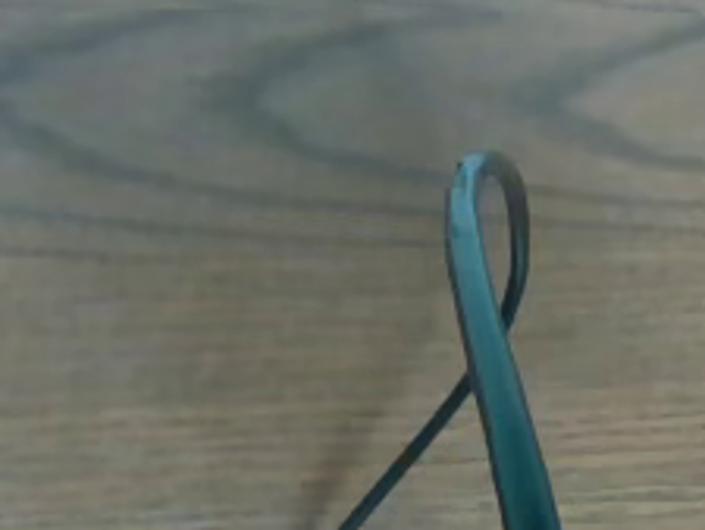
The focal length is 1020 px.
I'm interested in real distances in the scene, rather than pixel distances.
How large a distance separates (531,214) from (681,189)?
6.1cm

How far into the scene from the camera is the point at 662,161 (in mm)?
387

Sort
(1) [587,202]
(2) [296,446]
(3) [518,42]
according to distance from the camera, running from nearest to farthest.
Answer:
1. (2) [296,446]
2. (1) [587,202]
3. (3) [518,42]

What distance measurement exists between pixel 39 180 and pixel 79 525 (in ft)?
0.382

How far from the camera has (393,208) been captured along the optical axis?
0.377 m

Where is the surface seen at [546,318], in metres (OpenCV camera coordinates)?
(0.070, 0.019, 0.362)

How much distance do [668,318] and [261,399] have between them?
5.78 inches

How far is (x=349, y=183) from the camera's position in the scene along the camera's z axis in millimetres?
380

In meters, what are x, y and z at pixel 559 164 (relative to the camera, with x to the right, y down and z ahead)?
(0.078, -0.038, 0.385)

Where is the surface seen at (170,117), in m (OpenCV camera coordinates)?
(-0.059, -0.050, 0.387)

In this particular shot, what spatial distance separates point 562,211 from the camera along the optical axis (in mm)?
378

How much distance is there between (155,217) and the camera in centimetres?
37.3

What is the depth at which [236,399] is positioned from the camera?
350 millimetres

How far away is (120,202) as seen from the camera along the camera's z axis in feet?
1.231

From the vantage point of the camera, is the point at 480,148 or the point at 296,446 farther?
the point at 480,148

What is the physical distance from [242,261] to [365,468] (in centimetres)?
8.3

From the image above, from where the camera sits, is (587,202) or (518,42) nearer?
(587,202)

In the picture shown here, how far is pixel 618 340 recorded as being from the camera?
1.180 feet

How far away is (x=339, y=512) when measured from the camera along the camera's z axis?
0.336 metres

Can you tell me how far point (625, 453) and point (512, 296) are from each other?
0.069m

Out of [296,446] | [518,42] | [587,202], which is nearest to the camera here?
[296,446]

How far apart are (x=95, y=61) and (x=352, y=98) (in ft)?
0.287
